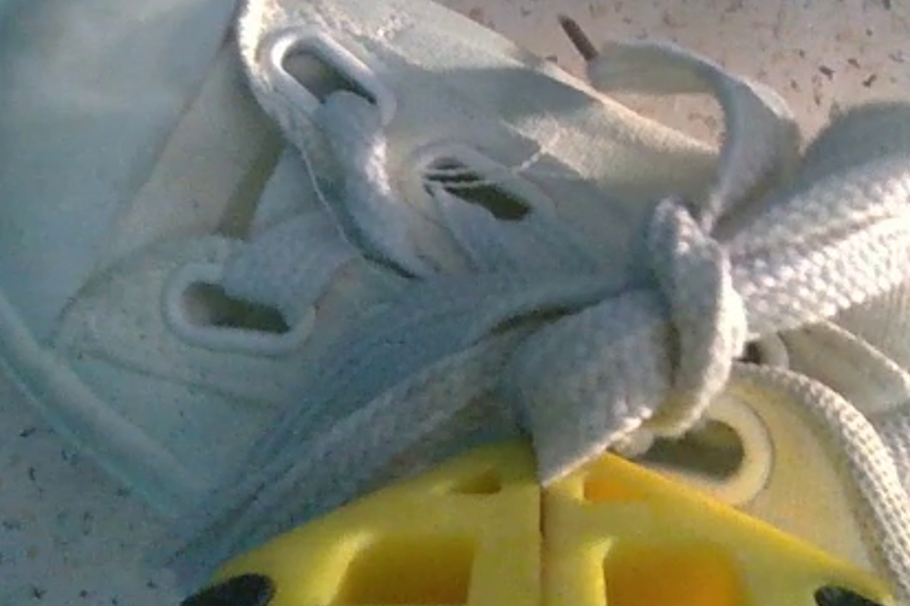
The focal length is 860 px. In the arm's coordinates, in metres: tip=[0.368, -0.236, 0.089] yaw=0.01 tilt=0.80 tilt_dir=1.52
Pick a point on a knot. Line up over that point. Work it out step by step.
Knot: pixel (697, 300)
Going straight down, the gripper lands at: (516, 484)
Offset right in the picture ≈ 0.013 m
Offset up in the picture ≈ 0.018 m
Picture right, in the arm's axes = (cos(yaw), sin(yaw)) = (cos(0.01), sin(0.01)) = (1.000, 0.010)
Picture up, in the arm's axes = (-sin(yaw), cos(yaw)) = (-0.010, 1.000)
Move = offset right × picture right + offset up × picture up = 0.013 × (1.000, 0.010) + 0.018 × (-0.010, 1.000) = (0.013, 0.018) m
New position = tip + move = (0.368, -0.236) + (0.013, 0.018) = (0.381, -0.218) m
Length of the move = √(0.013² + 0.018²) = 0.022 m
Already lined up (within 0.02 m)? 0.022 ≥ 0.02, so no
